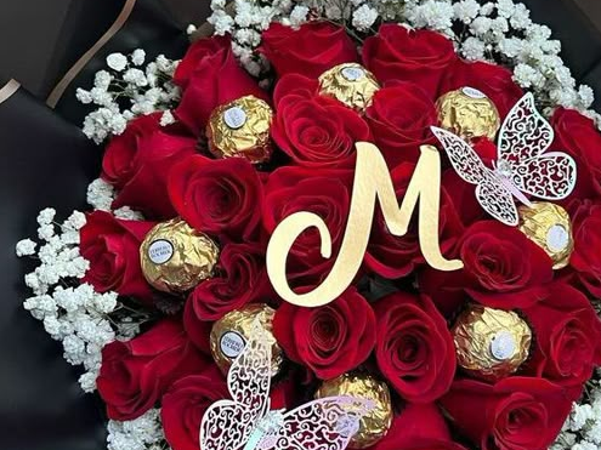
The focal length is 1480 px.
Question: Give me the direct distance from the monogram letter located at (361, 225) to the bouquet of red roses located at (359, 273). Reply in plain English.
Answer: The distance is about 29 millimetres.

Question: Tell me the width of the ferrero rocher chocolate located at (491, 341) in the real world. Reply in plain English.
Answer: 32 millimetres or so.

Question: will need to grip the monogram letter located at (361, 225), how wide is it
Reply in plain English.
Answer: Somewhere near 79 millimetres.

